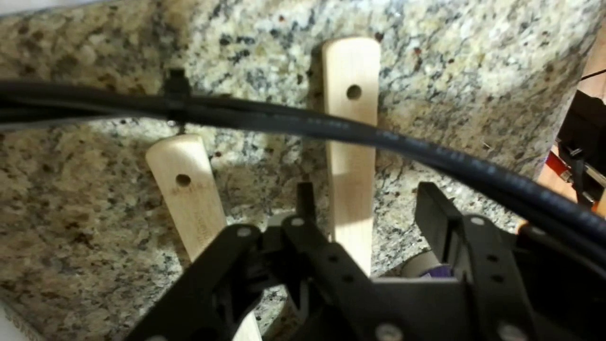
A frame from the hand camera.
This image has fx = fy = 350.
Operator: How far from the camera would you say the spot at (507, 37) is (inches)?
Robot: 6.8
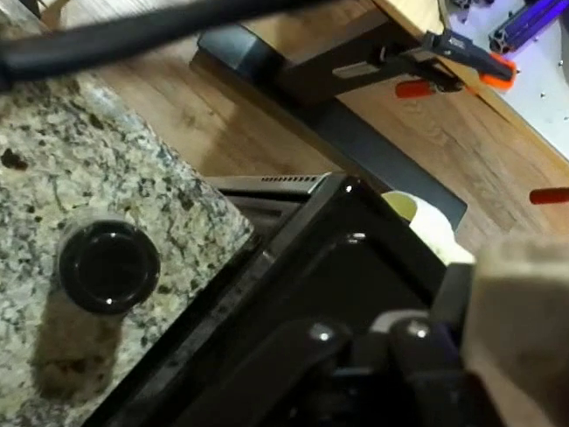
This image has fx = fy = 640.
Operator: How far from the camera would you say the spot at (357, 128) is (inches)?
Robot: 55.5
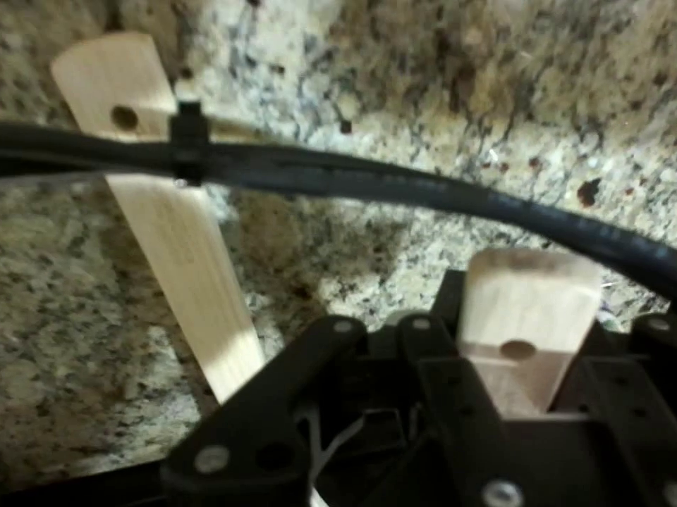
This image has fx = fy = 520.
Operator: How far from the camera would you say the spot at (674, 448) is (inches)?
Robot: 2.9
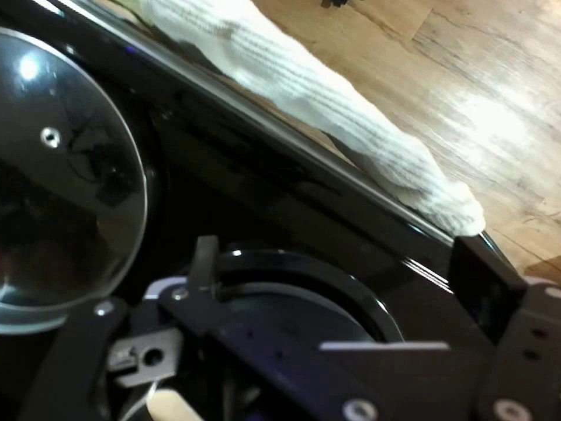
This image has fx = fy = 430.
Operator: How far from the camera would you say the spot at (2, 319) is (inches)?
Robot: 11.7
